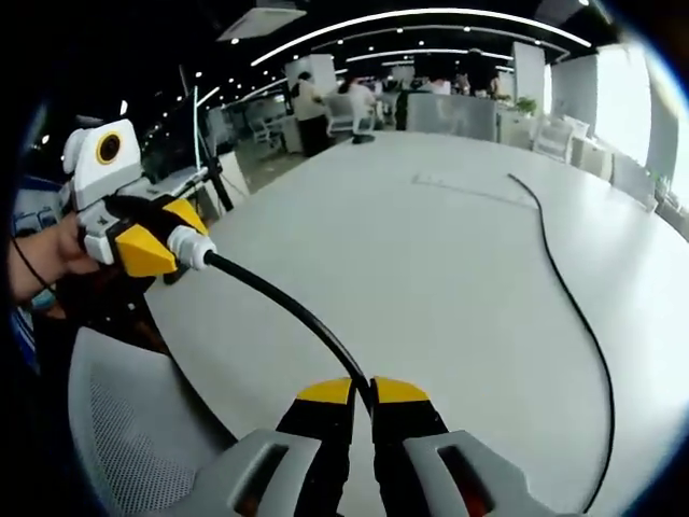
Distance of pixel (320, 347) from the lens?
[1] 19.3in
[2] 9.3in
[2]
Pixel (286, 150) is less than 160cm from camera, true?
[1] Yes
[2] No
[2]
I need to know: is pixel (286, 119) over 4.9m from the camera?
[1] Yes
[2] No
[2]
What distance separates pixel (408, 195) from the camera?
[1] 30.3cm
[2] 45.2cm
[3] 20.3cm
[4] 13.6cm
[2]
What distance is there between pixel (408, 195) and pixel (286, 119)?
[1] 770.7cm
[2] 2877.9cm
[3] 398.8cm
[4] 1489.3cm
[3]
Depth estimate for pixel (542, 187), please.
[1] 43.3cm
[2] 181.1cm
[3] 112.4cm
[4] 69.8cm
[1]
